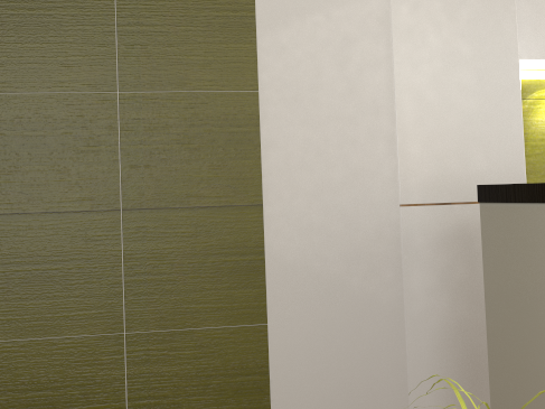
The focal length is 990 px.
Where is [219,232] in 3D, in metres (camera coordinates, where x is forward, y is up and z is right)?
(3.56, -0.10, -0.19)

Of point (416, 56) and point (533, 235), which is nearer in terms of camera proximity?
point (533, 235)

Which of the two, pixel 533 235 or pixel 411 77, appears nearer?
pixel 533 235

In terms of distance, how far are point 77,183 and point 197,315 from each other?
0.63m

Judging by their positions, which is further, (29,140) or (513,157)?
(513,157)

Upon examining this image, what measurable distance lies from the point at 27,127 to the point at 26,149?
3.0 inches

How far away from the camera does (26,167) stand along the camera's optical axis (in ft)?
10.9

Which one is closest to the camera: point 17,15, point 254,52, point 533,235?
point 533,235

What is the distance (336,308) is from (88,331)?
0.91 meters

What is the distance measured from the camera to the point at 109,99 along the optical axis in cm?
343

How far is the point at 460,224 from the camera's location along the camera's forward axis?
3874mm

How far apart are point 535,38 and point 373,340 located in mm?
1414

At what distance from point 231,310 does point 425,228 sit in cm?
82

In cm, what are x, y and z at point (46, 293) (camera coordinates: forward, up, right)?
(336, -30, -77)

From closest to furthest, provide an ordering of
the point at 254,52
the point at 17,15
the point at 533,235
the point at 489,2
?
the point at 533,235, the point at 17,15, the point at 254,52, the point at 489,2

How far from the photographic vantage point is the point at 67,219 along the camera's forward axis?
3.39 m

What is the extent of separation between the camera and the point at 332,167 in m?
3.70

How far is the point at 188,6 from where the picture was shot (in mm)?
3520

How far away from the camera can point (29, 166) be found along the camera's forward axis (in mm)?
3341

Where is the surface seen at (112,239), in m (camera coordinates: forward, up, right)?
(3.44, -0.12, -0.56)

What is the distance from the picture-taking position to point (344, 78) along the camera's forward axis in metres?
3.72

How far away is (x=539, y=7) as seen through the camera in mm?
4139

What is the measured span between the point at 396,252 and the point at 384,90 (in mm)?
606
